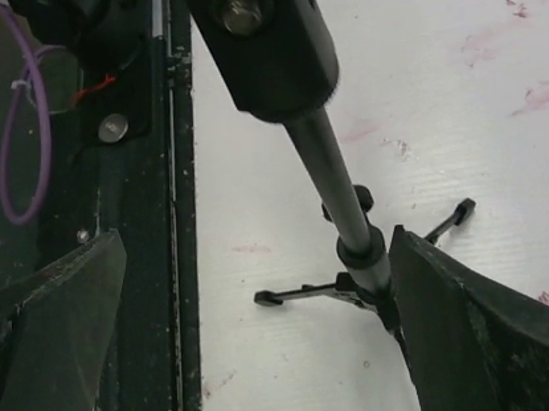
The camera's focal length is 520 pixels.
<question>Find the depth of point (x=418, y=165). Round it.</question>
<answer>roughly 0.38 m</answer>
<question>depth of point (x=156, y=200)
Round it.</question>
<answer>roughly 0.44 m</answer>
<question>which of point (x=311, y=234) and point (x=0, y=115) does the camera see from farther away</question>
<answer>point (x=0, y=115)</answer>
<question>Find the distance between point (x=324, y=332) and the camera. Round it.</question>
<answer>roughly 0.36 m</answer>
